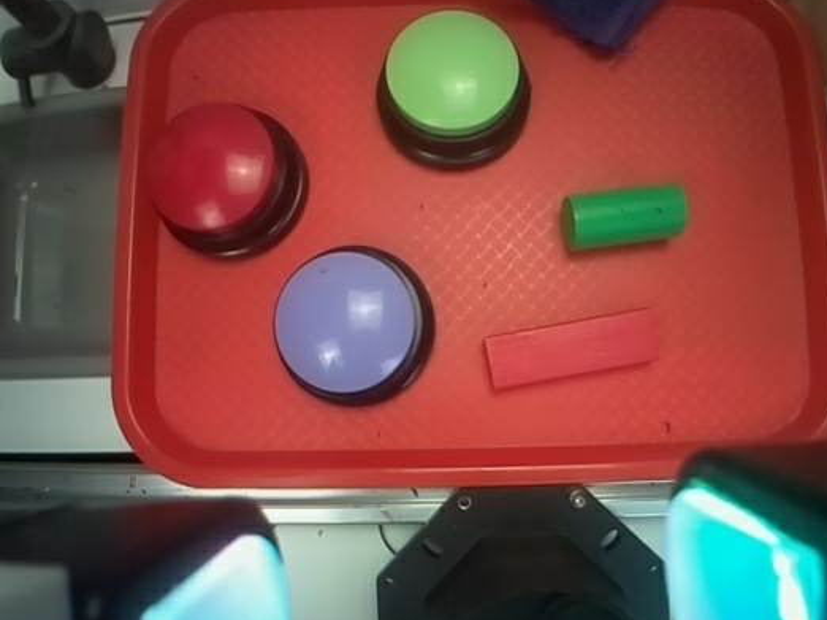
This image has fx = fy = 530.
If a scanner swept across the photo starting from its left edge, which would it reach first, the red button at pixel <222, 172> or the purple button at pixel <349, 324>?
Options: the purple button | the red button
the red button
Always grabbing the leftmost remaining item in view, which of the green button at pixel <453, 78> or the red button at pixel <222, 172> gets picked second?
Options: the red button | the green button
the green button
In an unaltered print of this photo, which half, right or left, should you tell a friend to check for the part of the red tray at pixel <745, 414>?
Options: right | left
right
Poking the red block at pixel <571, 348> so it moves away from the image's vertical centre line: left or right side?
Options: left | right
left
